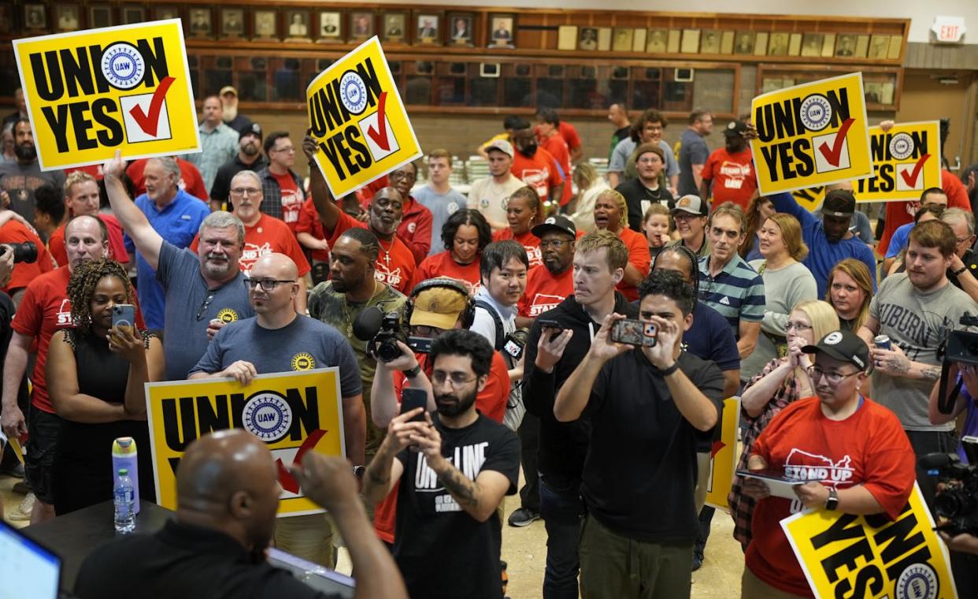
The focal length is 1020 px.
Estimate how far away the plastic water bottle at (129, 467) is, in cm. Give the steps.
Edge pixels: (131, 437), (135, 514)
Physical size: about 30.6 cm
Size in the image = sqrt((135 - 131)^2 + (514 - 437)^2) = 77 px
Distance from the camera = focal length * physical size / size in the image = 1020 * 30.6 / 77 = 405.4 cm
